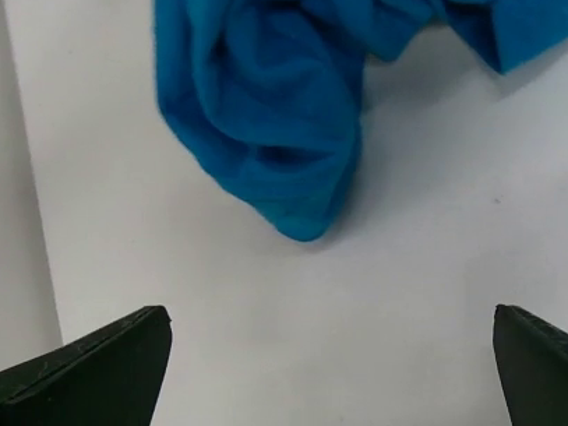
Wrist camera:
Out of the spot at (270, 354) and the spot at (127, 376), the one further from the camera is the spot at (270, 354).
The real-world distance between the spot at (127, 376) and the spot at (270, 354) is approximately 4.7 inches.
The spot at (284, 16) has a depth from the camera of 6.6 inches.
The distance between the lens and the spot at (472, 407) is 7.0 inches.
